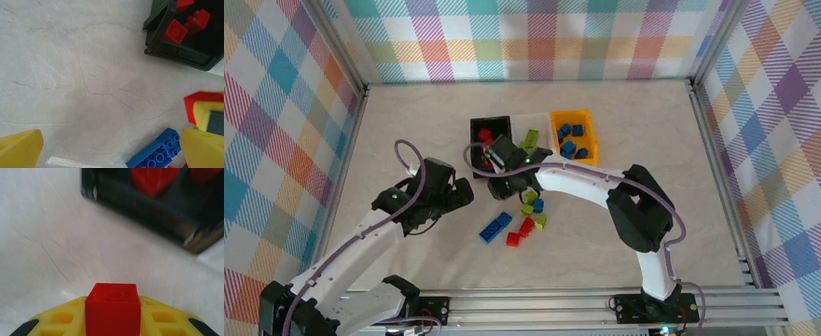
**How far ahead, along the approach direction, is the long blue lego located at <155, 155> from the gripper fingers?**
6.8 cm

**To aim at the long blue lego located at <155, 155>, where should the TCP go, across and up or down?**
right 6.8 cm; down 11.3 cm

